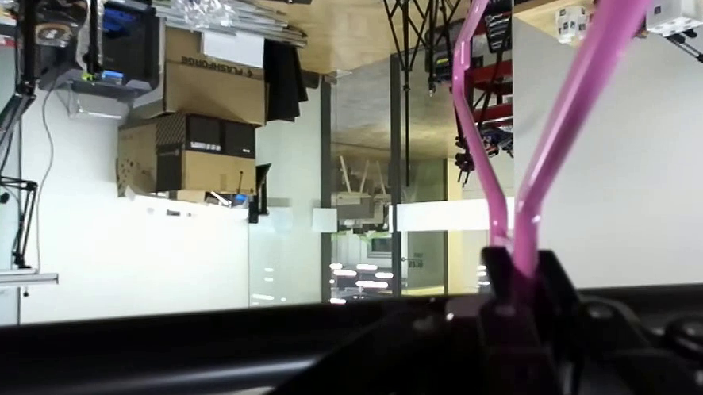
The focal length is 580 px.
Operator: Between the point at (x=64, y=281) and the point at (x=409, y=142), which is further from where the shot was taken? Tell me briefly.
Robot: Looks like the point at (x=409, y=142).
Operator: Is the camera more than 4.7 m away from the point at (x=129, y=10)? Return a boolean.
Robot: False
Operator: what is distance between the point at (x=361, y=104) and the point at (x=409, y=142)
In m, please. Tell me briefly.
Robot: Around 0.64 m, point to point.
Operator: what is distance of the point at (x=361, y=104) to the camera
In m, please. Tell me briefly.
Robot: The depth is 4.83 m.
